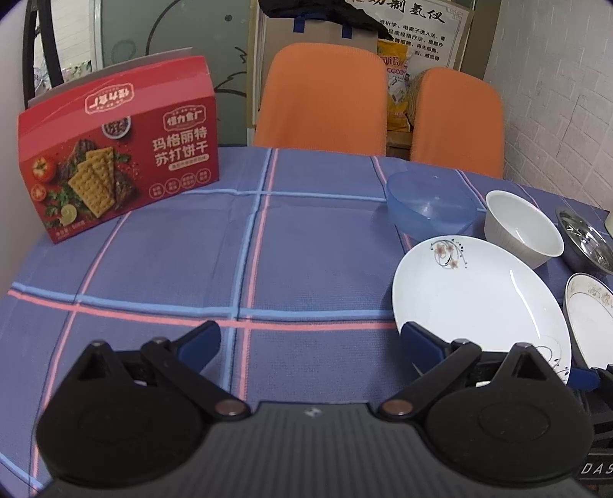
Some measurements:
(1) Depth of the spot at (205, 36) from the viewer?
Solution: Around 938 millimetres.
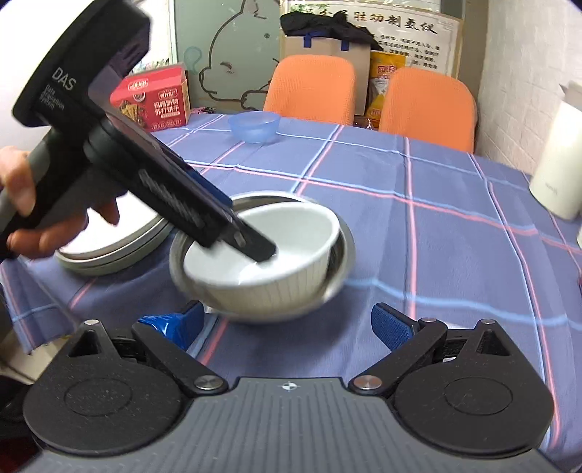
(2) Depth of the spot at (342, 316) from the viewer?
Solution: Around 217 millimetres.
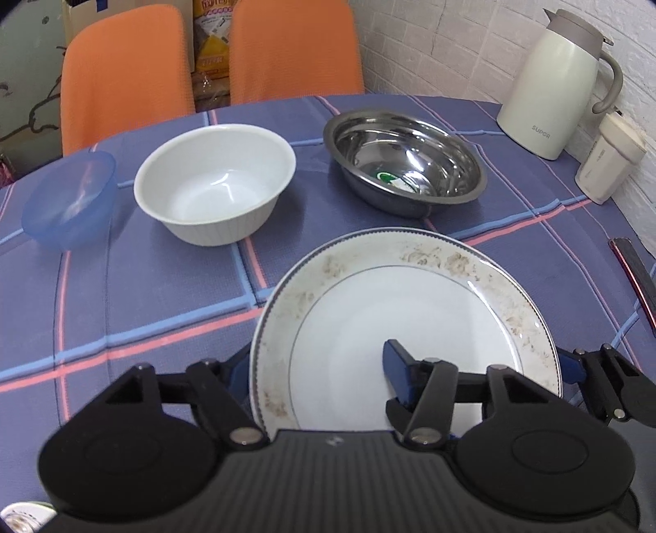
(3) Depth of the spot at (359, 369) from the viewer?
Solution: Around 155 millimetres.
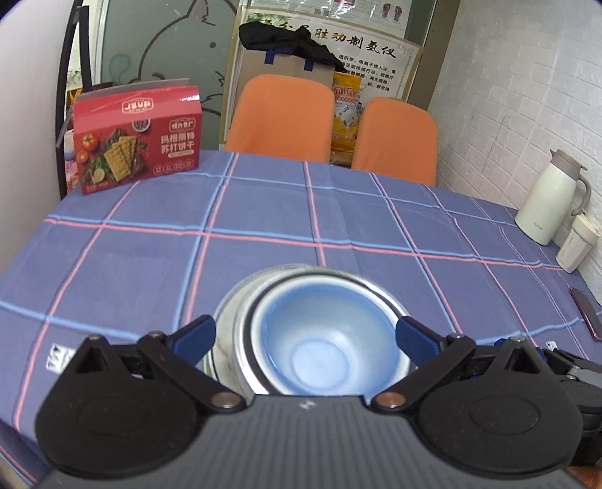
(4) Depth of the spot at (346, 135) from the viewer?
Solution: Around 1319 millimetres.
